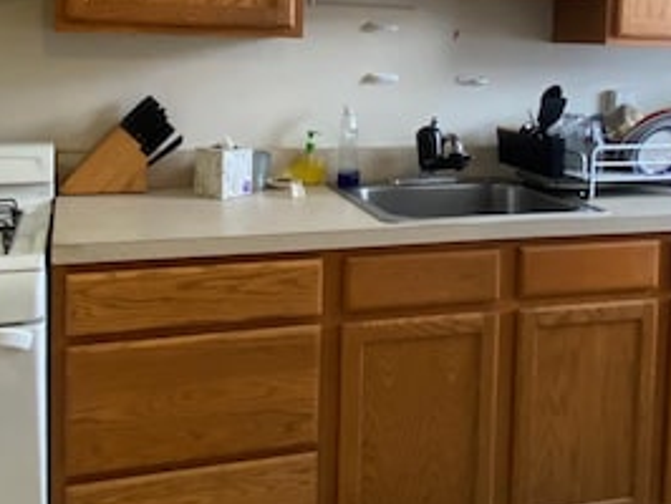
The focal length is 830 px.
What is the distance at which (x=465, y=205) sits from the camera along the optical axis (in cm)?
268

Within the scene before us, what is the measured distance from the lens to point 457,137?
2.70 meters

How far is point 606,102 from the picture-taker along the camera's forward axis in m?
2.83

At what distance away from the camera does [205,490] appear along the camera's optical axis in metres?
2.03

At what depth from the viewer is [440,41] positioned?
261 cm

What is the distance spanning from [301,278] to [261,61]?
2.64ft

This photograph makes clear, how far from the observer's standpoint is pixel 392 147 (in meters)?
2.64

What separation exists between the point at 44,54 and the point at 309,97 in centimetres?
78

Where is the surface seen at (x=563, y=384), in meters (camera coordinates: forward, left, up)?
(2.28, -0.60, -0.33)

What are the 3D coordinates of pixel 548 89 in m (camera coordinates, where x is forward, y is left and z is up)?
(2.61, -0.68, 0.52)

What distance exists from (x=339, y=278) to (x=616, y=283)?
30.3 inches

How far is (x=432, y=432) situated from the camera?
2.20 metres

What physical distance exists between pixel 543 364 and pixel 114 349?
1.09 meters

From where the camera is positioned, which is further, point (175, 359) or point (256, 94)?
point (256, 94)

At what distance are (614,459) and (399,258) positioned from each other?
2.84ft

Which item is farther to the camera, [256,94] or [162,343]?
[256,94]

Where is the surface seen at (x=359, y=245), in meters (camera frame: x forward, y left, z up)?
(2.02, -0.06, 0.02)

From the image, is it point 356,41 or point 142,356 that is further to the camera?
point 356,41

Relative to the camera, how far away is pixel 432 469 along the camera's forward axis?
2.22 metres

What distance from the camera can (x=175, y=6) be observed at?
2.06 metres

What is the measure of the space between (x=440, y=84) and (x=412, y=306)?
88 centimetres
